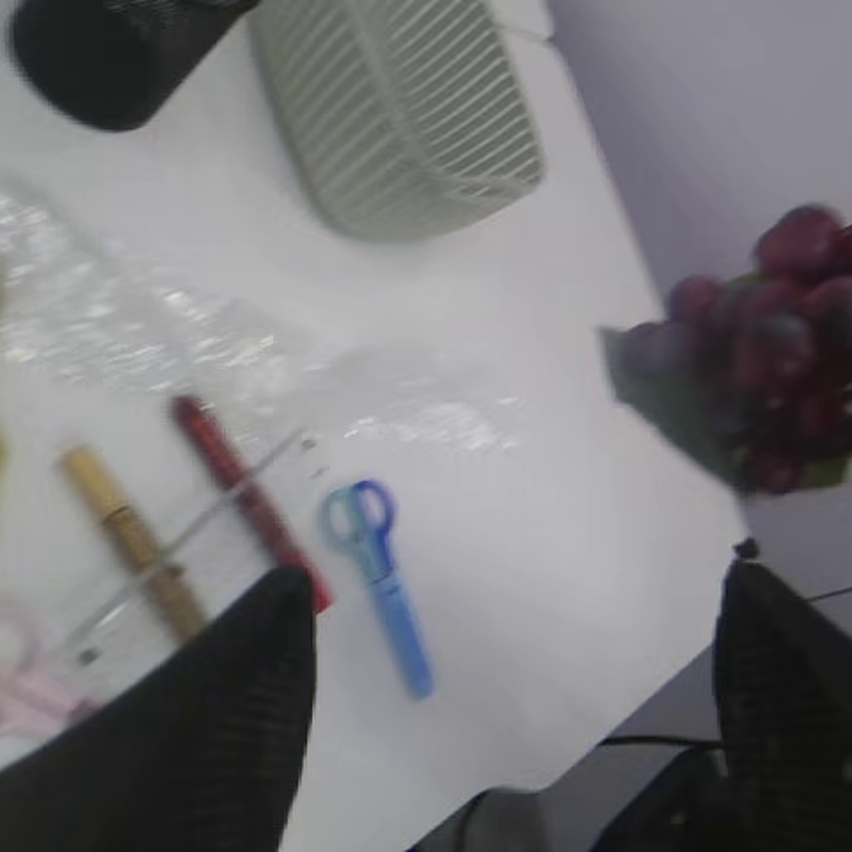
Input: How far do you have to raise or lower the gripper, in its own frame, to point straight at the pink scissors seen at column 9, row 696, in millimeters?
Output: Shift 141 millimeters down.
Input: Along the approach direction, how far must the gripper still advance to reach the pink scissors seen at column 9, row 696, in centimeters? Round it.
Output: It's 16 centimeters.
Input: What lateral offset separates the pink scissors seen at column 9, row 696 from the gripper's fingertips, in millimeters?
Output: Estimate: 183 millimeters left.
